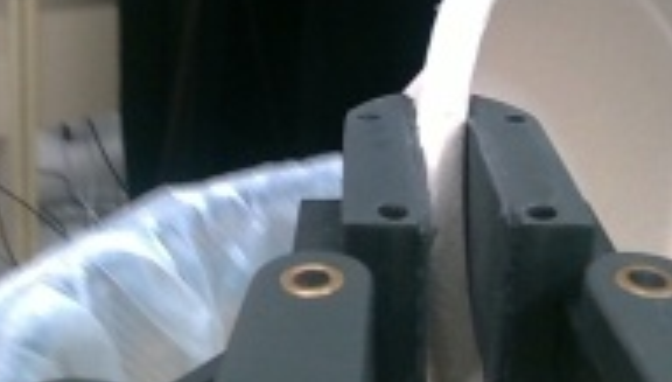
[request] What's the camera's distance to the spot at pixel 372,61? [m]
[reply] 1.38
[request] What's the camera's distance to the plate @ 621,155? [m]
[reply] 0.20
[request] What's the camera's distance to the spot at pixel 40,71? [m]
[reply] 1.59
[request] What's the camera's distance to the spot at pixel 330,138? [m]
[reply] 1.49
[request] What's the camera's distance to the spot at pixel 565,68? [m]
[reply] 0.19
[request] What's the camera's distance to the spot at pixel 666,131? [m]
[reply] 0.20
